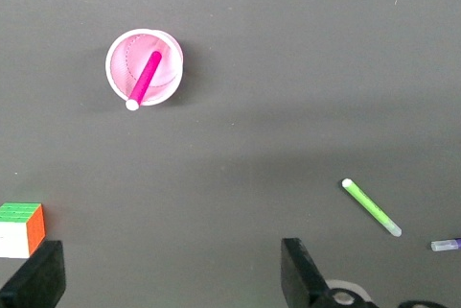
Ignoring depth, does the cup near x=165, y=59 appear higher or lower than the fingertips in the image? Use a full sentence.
In the image, the cup near x=165, y=59 appears higher than the fingertips.

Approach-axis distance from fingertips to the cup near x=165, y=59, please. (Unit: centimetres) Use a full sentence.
The gripper's remaining advance to be level with the cup near x=165, y=59 is 37 centimetres.

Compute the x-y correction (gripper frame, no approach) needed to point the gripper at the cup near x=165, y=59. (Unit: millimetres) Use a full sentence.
The in-plane displacement from the gripper axis to the cup near x=165, y=59 amounts to 36 millimetres left and 120 millimetres up.

